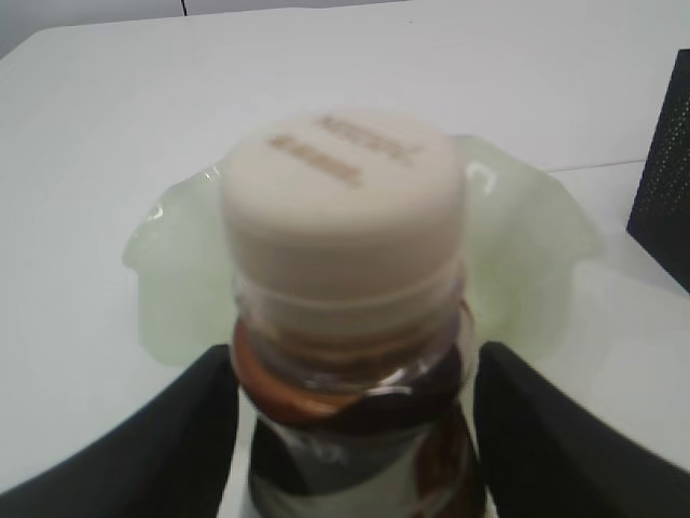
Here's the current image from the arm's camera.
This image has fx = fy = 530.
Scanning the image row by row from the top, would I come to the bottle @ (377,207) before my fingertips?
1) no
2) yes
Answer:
2
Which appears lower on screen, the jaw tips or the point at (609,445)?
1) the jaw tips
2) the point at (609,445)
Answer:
2
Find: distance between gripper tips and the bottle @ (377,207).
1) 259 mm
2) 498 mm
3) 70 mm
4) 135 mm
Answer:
3
